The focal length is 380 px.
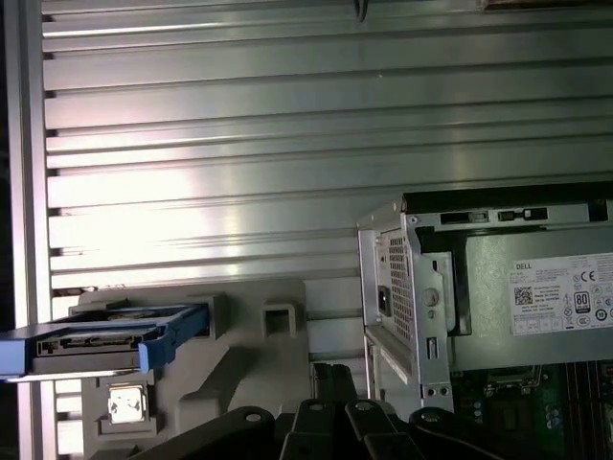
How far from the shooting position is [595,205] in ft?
0.69

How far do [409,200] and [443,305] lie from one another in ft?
0.19

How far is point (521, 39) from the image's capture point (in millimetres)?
389

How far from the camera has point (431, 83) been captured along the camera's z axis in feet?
1.26

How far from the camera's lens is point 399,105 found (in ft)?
1.26

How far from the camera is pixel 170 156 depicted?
377mm

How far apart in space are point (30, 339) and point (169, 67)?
0.29 meters

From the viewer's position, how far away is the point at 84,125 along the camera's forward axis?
377 millimetres

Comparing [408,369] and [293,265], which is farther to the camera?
[293,265]

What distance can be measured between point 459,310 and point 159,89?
13.64 inches

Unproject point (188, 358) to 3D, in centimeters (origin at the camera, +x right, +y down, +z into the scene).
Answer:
(-11.2, 11.7, 35.7)

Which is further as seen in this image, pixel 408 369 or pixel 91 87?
pixel 91 87

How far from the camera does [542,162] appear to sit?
383 mm

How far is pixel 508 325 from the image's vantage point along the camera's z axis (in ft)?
0.70

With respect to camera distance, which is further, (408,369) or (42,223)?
(42,223)

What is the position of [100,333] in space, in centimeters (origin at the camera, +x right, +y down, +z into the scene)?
(-12.4, 5.9, 22.5)

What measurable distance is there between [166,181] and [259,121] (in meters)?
0.11

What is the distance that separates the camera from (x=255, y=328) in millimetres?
364

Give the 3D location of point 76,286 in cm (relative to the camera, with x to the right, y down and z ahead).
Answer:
(-22.7, 5.0, 36.9)

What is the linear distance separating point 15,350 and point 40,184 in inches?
8.83

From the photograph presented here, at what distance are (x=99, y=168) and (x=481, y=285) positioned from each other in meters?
0.36
